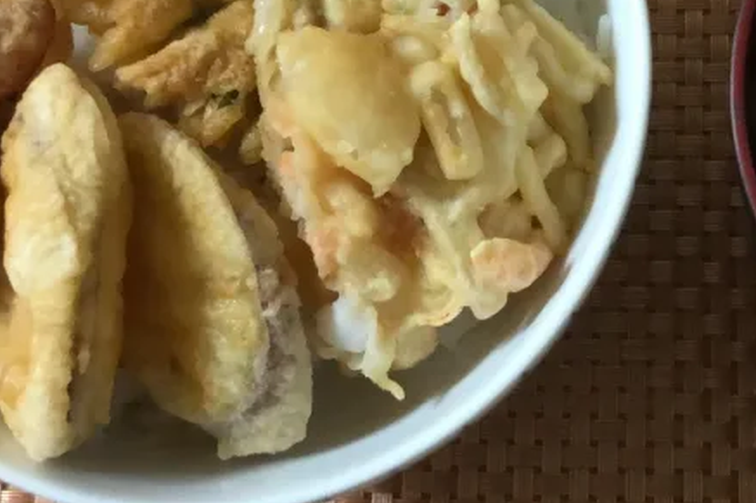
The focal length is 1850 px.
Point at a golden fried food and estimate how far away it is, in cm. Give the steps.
Pixel: (59, 265)
Opposite edges: (52, 455), (66, 64)
Size in pixels = √((66 - 52)² + (455 - 64)²) = 391 px
Actual size ≈ 5.8 cm
Depth = focal length · actual size / size in pixels = 1850 · 5.8 / 391 = 27.4 cm
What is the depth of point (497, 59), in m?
0.289
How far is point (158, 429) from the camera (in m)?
0.293
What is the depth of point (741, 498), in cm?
32.7
